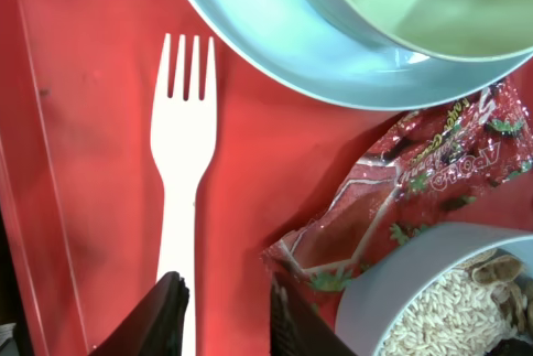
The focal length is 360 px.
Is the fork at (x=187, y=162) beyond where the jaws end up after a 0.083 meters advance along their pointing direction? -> no
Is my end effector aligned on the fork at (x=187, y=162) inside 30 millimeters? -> yes
